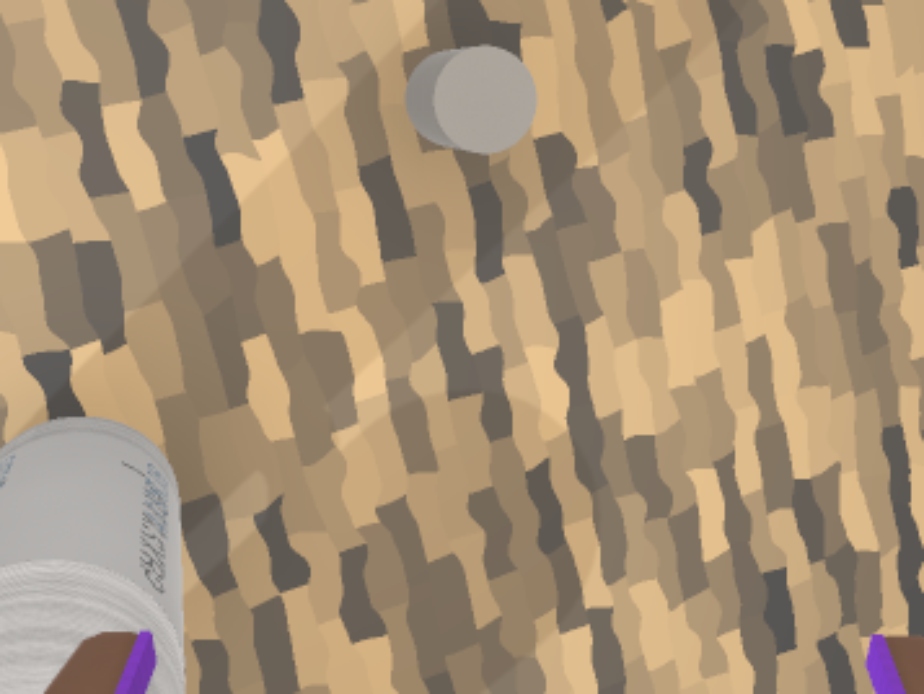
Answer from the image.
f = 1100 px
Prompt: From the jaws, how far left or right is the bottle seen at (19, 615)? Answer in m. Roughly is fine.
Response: 0.08 m to the left

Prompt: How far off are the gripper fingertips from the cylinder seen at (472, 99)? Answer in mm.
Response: 177 mm

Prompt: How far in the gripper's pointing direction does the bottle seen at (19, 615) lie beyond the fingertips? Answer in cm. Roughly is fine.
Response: 5 cm

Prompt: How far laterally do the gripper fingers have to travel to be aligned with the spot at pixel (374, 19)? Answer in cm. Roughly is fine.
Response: 4 cm to the left

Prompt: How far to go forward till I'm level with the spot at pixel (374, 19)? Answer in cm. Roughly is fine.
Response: 21 cm

